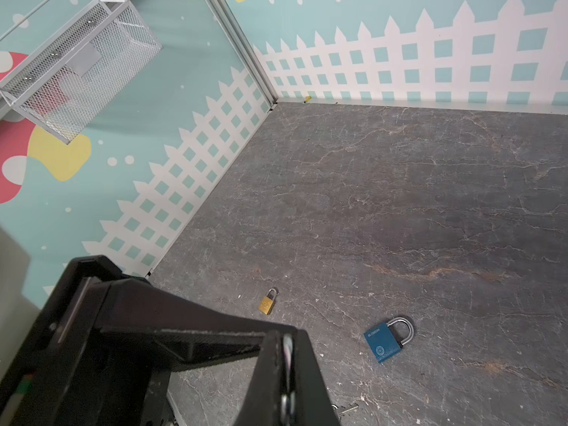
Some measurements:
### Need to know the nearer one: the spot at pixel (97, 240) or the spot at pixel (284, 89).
spot at pixel (97, 240)

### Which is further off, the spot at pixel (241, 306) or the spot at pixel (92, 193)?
spot at pixel (92, 193)

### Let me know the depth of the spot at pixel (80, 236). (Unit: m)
0.620

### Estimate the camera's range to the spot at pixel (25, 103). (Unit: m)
0.388

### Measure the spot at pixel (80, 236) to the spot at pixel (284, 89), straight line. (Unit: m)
0.694

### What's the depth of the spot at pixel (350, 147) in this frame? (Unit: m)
0.558

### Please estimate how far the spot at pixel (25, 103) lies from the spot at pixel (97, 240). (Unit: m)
0.351

